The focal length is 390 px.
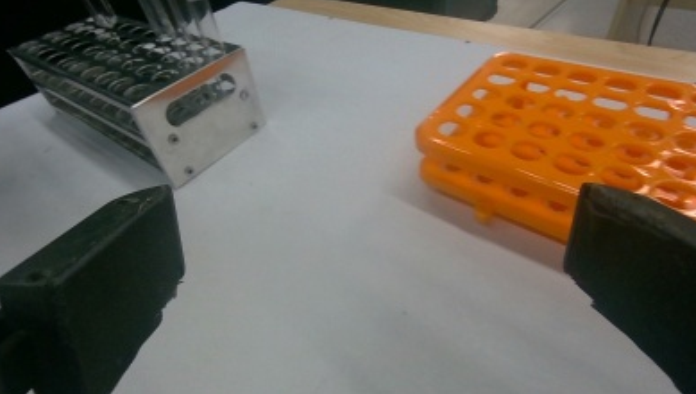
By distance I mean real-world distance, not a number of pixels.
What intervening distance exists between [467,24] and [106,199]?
1.499 feet

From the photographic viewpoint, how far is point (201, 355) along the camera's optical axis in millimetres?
202

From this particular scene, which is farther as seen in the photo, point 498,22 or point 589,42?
point 498,22

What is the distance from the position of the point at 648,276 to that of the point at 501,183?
153mm

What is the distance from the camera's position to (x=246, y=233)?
262mm

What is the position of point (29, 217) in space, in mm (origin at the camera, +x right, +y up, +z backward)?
(-252, -16, -303)

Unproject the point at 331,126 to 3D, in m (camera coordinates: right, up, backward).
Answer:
(-0.014, 0.062, -0.341)

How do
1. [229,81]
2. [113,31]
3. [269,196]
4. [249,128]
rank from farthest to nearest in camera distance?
[113,31] > [249,128] > [229,81] > [269,196]

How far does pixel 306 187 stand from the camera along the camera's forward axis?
0.944ft

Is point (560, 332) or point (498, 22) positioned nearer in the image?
point (560, 332)

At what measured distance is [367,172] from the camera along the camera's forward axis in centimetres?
29.1

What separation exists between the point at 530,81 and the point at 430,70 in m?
0.139

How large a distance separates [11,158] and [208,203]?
23.8 centimetres

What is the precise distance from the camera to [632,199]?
72mm

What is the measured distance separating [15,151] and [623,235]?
49.0 centimetres

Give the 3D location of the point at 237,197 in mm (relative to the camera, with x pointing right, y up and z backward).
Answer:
(-82, -1, -289)

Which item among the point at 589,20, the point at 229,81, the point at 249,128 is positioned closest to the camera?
the point at 229,81

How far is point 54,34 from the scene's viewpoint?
0.392 meters

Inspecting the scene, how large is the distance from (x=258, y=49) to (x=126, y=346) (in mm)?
471

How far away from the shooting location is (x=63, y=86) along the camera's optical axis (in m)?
0.342

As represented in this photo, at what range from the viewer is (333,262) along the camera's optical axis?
236 mm

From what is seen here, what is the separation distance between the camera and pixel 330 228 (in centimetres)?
25.6

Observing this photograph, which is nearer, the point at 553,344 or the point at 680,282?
the point at 680,282
